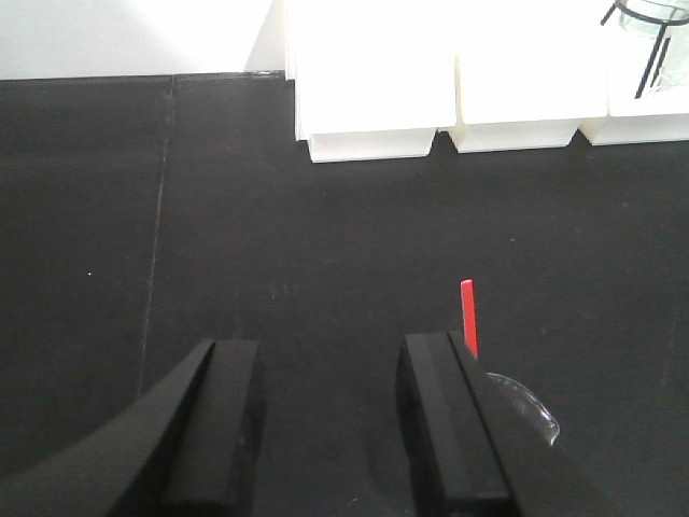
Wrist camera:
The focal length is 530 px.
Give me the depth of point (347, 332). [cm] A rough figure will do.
41

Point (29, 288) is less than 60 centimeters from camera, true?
Yes.

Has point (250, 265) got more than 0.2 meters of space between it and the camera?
Yes.

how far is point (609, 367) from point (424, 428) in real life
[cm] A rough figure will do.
37

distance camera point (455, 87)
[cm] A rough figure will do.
54

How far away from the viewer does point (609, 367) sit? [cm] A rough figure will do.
39

